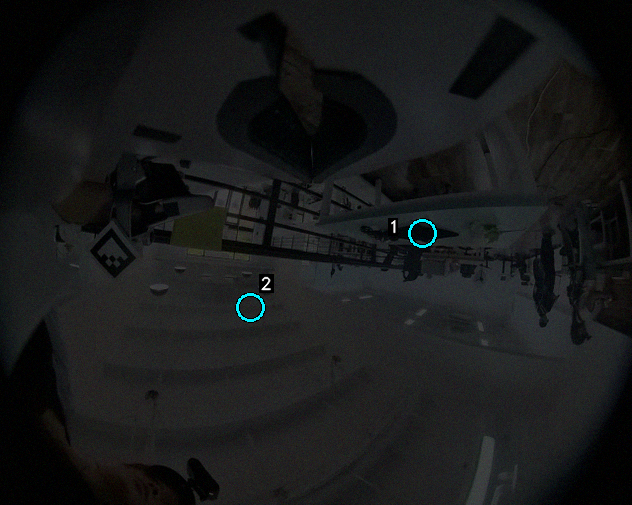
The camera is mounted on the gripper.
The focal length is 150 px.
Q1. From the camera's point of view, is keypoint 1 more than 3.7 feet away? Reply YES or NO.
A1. NO.

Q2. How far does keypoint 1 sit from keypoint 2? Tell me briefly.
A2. Roughly 19.3 feet.

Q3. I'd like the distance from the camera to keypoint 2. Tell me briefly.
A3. 17.1 feet.

